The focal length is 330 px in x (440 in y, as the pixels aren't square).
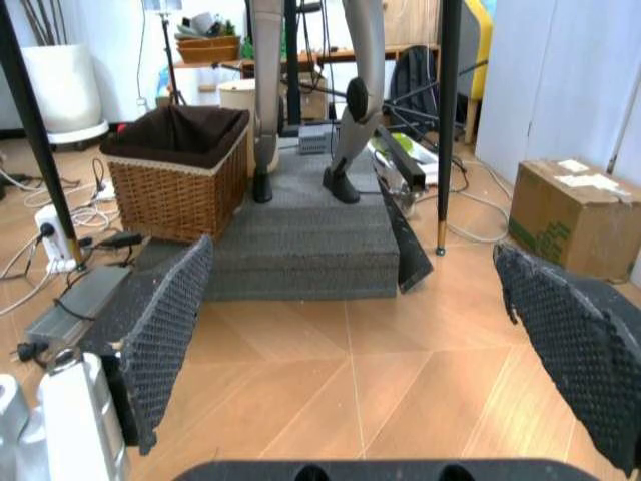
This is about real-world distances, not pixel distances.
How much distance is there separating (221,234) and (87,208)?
2.983ft

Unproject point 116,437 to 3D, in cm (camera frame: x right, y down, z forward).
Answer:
(-4.2, 3.1, 6.7)

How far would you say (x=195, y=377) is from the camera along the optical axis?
77.9cm

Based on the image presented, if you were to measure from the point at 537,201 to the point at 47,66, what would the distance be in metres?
2.697

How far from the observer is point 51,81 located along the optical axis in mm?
2048

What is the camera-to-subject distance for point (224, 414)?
70.3cm

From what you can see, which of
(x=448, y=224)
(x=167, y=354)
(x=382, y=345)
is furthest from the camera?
(x=448, y=224)

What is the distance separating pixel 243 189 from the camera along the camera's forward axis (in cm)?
124.6

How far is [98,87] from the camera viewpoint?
244.6 centimetres

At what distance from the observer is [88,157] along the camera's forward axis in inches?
83.04

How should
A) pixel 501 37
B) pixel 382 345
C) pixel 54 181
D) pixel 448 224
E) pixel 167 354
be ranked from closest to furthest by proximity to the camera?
pixel 167 354 < pixel 382 345 < pixel 54 181 < pixel 448 224 < pixel 501 37

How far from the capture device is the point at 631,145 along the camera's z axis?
38.12 inches

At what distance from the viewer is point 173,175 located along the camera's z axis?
0.908 meters

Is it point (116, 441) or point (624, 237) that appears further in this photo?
point (624, 237)

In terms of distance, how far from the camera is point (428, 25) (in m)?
2.115

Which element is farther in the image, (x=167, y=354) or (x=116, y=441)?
(x=167, y=354)

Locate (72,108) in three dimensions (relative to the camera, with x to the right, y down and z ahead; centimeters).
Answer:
(-163.6, -66.0, 215.3)

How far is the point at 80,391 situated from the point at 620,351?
11.7cm

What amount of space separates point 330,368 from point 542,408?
0.460 meters

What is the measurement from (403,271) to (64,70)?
2.344 meters

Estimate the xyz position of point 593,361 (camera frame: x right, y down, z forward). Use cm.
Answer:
(7.1, 2.3, 8.2)

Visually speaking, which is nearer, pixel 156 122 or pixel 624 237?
pixel 624 237

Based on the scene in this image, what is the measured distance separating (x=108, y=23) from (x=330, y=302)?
7.958ft
